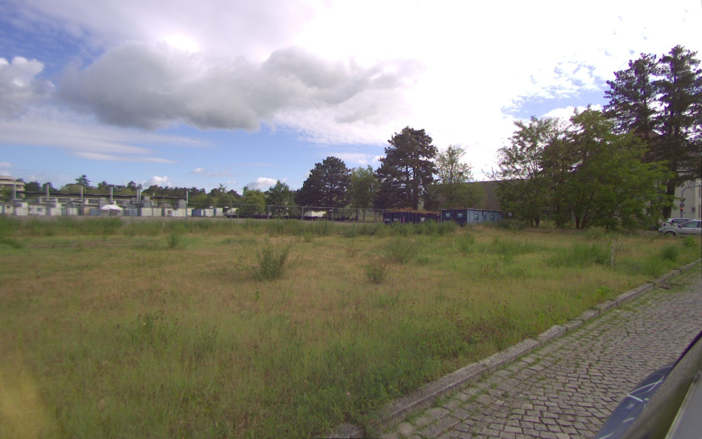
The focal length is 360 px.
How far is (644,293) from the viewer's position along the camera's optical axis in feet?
25.3

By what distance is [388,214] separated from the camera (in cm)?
3685

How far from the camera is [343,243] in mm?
16408

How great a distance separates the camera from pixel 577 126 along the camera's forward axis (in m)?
32.4

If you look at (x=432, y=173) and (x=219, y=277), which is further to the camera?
(x=432, y=173)

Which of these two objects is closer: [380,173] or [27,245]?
[27,245]

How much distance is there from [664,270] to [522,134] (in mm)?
26489

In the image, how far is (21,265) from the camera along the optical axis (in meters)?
9.05

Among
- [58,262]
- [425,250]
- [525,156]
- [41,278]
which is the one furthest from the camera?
[525,156]

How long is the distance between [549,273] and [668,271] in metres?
4.15

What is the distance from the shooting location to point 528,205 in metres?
30.7

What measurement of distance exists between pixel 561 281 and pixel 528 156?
29.6 meters

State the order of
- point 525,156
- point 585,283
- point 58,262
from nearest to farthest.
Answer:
point 585,283, point 58,262, point 525,156

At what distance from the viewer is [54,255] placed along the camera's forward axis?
10.8 meters

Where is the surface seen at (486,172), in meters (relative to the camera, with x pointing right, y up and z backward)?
(13.10, 3.84, -33.90)

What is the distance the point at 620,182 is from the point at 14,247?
125ft

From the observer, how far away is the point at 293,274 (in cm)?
858

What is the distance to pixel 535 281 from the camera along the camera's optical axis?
312 inches

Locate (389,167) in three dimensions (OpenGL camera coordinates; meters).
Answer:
(8.05, 8.70, -67.76)

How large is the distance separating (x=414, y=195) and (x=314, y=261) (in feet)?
189

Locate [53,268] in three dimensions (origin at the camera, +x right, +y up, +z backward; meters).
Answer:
(-6.92, -1.21, -8.59)

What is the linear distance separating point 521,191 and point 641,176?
7.95 meters

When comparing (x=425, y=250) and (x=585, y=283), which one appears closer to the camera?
(x=585, y=283)
